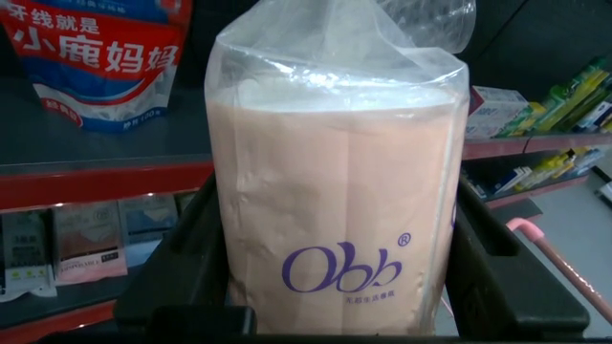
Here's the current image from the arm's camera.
Q1. Guess how far the surface at <111, 282> is from the lens.
Options: 0.878m | 1.820m | 1.264m | 0.610m
A1. 0.610m

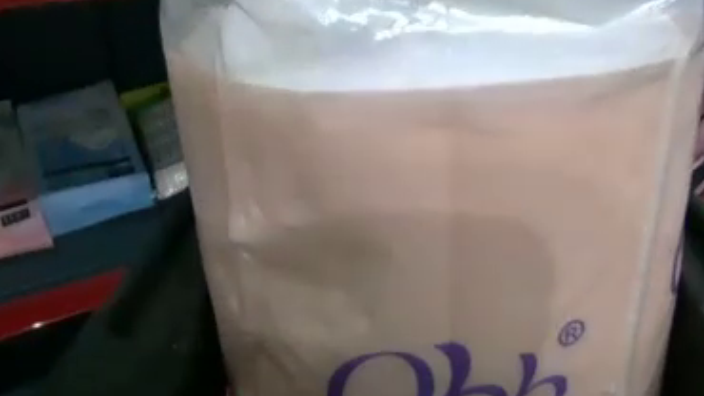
Q2. Guess how far the surface at <101, 217> is from the lens.
Options: 0.083m | 0.170m | 0.718m | 0.350m
A2. 0.718m

